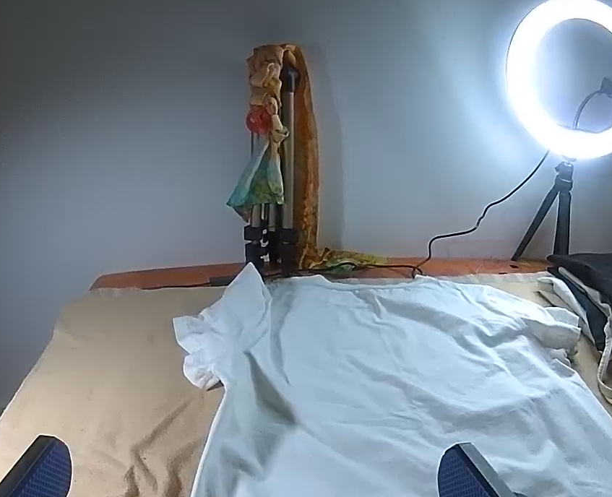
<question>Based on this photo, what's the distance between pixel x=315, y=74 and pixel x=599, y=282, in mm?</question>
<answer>492</answer>
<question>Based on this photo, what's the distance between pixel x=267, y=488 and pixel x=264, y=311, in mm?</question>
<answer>241</answer>
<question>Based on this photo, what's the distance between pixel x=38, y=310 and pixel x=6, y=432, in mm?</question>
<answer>432</answer>
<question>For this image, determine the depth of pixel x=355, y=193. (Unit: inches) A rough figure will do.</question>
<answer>28</answer>
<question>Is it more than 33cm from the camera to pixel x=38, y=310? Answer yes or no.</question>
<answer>yes</answer>
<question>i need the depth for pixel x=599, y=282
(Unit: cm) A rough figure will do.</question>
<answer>50</answer>
